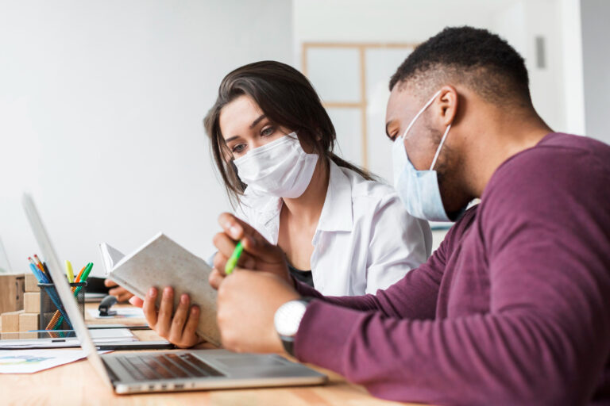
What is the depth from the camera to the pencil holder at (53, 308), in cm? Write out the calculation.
Edges: (39, 305), (84, 305)
True span across the view ≈ 10.2 cm
Apparent span = 84 − 39 = 45 px
Focal length ≈ 600 px
Distance = focal length × true span / apparent span = 600 × 10.2 / 45 = 136.0 cm
